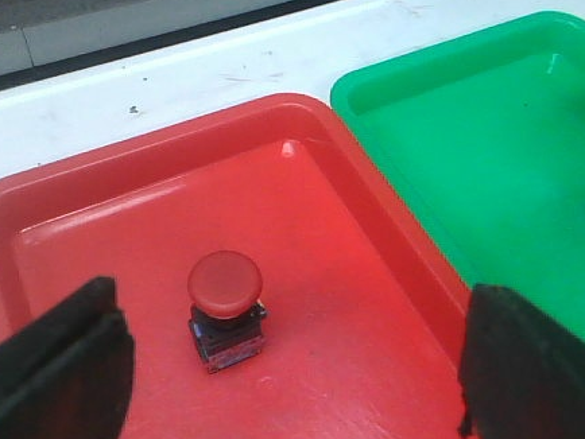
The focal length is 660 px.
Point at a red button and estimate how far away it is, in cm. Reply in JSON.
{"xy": [225, 283], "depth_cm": 33.6}
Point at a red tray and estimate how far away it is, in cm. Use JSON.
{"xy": [326, 431], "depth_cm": 36.8}
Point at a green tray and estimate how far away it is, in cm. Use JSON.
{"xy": [561, 175], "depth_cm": 50.3}
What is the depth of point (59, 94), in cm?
52.2
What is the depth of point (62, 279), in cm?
41.7
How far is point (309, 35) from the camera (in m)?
0.59
